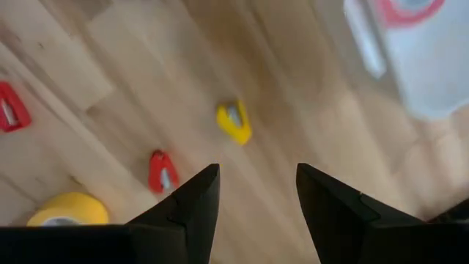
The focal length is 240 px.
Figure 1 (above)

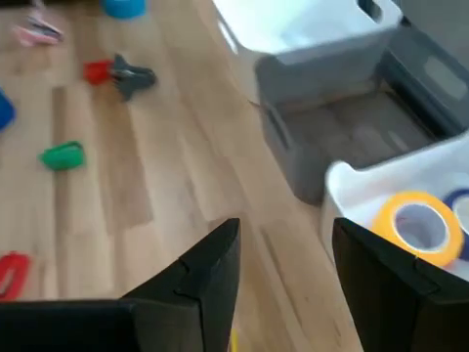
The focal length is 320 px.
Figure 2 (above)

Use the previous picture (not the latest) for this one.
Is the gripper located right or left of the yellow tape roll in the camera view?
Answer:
Right.
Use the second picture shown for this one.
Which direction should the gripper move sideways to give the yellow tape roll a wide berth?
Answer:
Left.
